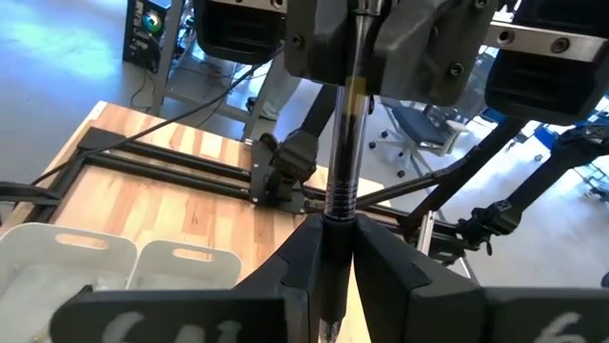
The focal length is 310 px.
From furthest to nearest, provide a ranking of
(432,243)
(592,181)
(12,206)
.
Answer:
(592,181)
(432,243)
(12,206)

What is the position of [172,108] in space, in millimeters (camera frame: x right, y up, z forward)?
(-906, 445, 2060)

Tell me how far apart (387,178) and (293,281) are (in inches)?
106.31

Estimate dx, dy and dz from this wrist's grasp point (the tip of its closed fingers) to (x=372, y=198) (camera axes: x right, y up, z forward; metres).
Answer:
(0.136, -0.035, 0.589)

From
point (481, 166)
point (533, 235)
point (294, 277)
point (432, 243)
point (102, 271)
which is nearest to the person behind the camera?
point (294, 277)

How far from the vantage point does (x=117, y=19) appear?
2.605 meters

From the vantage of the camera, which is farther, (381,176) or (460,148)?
(460,148)

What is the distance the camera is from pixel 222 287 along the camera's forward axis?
48.3 cm

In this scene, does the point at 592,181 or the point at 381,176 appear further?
the point at 592,181

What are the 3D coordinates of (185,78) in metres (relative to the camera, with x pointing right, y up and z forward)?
(-0.830, 0.649, 2.078)

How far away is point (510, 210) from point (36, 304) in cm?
100.5

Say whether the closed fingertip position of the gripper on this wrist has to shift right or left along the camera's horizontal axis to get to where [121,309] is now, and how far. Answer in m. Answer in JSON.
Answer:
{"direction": "left", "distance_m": 0.032}

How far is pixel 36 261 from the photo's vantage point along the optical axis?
39.1 centimetres

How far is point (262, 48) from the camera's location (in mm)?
156

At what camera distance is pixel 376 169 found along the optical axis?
8.826 feet

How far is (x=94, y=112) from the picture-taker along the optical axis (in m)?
0.625

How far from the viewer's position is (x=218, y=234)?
22.07 inches

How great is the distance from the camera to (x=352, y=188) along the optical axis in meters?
0.091

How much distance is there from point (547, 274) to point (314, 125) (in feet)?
10.312

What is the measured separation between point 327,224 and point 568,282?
3669mm

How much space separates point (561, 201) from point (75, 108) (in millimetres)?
5465

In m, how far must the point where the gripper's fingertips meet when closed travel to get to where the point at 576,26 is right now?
0.123

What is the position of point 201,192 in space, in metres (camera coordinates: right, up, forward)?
(-0.211, -0.036, 0.609)

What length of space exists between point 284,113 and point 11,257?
2.420 metres

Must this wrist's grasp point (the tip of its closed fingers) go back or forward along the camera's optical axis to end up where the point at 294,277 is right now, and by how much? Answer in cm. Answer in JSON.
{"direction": "back", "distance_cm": 4.6}

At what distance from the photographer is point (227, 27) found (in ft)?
0.518

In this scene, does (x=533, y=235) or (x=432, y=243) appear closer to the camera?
(x=432, y=243)
